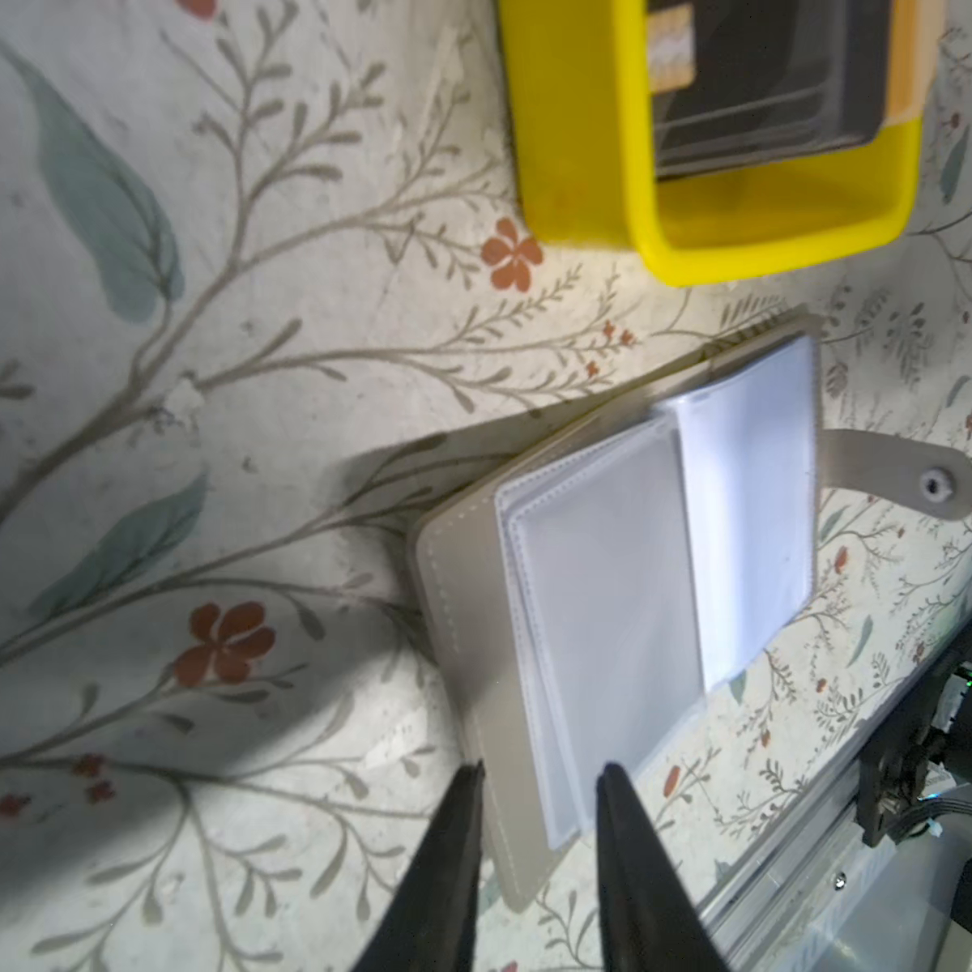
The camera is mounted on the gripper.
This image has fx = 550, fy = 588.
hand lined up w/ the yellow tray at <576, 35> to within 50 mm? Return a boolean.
False

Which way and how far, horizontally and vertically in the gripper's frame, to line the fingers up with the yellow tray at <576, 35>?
Right 7 mm / up 107 mm

